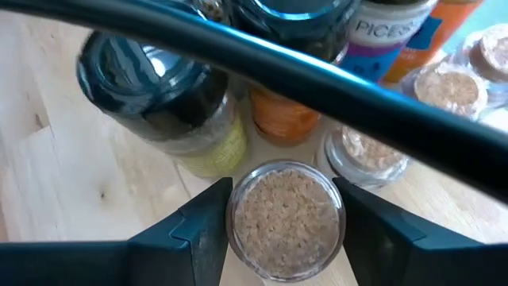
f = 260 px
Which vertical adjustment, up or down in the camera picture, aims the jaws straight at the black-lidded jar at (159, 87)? up
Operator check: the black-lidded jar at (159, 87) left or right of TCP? left
